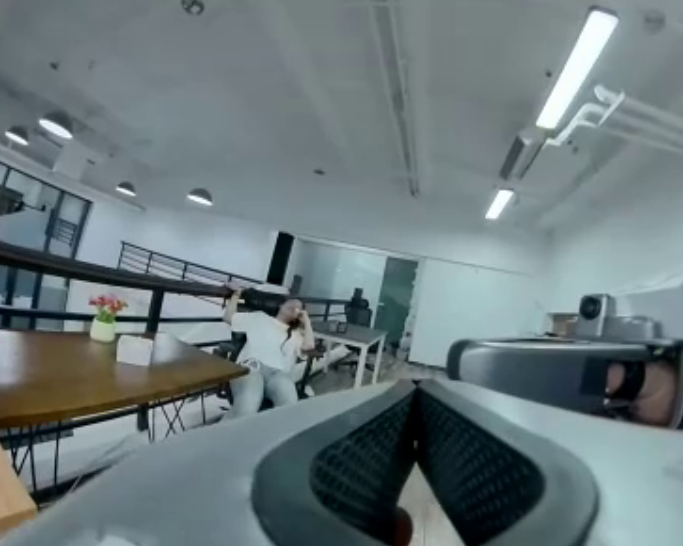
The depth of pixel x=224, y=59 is 3.226 m.
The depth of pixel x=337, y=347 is 4.772 m.
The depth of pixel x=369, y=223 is 6.075 m.
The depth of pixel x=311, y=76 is 3.207 m.
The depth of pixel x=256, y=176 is 6.939 m.
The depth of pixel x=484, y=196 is 4.817 m.
